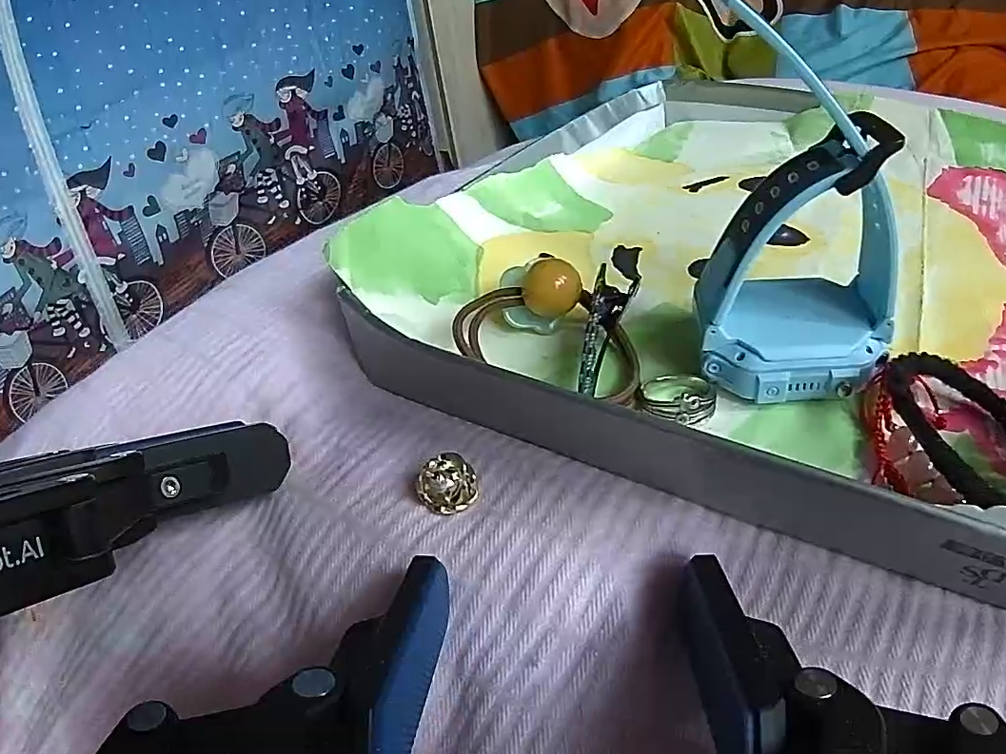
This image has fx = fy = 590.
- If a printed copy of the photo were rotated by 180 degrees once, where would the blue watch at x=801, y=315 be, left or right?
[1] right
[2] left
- [2] left
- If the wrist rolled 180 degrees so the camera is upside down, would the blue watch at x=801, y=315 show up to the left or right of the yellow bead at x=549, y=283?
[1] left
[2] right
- [1] left
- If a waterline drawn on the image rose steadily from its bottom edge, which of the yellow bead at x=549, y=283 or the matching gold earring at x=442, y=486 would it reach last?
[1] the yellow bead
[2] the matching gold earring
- [1] the yellow bead
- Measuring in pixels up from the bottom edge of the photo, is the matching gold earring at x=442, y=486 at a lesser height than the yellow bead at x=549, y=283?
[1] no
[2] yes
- [2] yes
